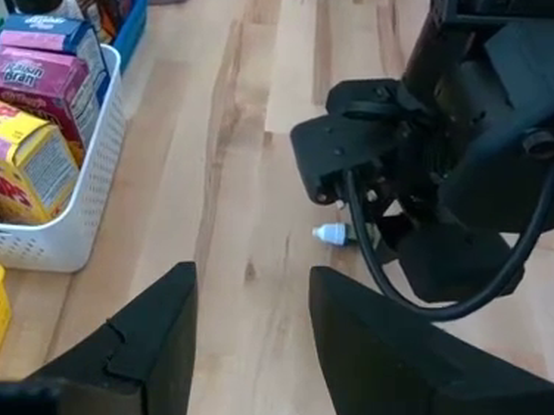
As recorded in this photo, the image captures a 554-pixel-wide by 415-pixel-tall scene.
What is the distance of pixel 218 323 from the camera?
359 mm

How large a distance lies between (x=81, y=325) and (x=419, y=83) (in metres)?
0.285

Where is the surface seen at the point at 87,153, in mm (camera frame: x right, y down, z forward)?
(-138, -39, 332)

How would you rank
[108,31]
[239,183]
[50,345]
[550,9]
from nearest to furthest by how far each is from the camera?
[550,9] → [50,345] → [239,183] → [108,31]

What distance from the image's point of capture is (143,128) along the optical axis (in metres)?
0.461

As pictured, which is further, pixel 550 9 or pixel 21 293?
pixel 21 293

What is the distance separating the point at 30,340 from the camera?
13.24 inches

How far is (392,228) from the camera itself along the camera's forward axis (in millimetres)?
327

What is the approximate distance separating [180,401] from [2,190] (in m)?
0.298

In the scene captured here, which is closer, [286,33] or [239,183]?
[239,183]

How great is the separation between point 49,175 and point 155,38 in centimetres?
29.4

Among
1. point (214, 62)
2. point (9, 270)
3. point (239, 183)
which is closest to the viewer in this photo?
point (9, 270)

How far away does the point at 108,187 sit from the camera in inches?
15.99

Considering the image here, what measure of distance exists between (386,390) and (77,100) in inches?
12.54

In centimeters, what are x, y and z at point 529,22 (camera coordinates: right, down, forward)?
(10.6, -7.8, 21.6)

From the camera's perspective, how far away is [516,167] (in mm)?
204

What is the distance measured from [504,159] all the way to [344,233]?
0.203 meters

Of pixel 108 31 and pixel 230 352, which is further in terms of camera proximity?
pixel 108 31

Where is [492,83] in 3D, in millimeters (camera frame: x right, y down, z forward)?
(92, -54, 219)

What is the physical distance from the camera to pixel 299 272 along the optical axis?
389mm

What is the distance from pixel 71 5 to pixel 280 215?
287 mm

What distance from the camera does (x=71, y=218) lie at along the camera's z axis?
1.021 ft

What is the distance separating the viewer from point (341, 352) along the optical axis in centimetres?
8.9
